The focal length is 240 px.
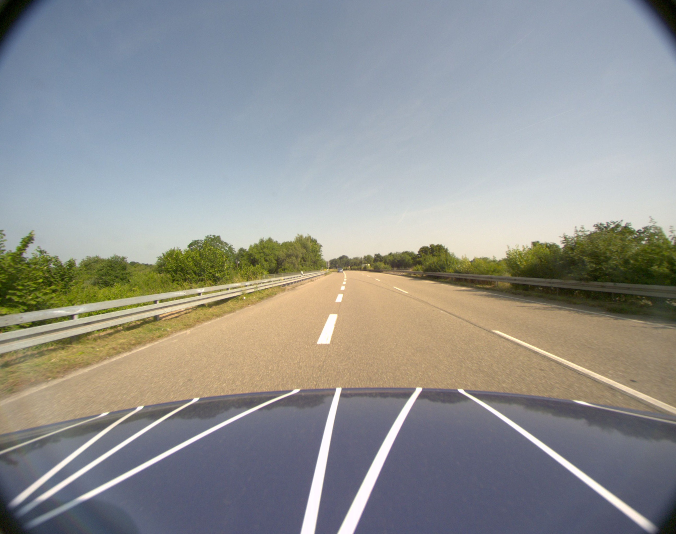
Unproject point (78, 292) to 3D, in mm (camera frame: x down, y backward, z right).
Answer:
(743, -7836, -8599)

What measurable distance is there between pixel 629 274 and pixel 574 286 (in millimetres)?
1364

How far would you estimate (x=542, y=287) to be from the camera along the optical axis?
993 cm

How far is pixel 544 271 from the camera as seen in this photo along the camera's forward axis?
9.92 m

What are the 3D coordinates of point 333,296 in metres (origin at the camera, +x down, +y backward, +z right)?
(1.54, -13.93, -0.32)

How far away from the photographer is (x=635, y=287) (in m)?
6.97

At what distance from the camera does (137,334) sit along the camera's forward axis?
20.0 feet

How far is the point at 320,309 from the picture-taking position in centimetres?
949

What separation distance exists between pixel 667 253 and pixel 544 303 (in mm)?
3479

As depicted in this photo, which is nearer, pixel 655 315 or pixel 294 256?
pixel 655 315

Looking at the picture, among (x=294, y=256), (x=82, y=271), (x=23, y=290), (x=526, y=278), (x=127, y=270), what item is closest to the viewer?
(x=23, y=290)

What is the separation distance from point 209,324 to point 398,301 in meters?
7.77

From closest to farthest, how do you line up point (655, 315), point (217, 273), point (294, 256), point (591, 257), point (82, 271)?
point (655, 315) → point (591, 257) → point (82, 271) → point (217, 273) → point (294, 256)

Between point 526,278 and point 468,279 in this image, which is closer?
point 526,278

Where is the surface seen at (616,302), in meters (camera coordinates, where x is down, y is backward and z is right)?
(1.07, -7.76, 9.06)

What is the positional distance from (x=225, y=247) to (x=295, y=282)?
63530mm

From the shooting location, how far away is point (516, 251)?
12.2 meters

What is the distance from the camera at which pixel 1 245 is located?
232 inches

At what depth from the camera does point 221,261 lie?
1490 cm

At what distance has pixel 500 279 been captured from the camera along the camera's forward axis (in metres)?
12.6

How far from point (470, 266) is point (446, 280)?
4304 mm

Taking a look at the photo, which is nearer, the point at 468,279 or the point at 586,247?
the point at 586,247

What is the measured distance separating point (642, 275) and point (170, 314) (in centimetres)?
1379
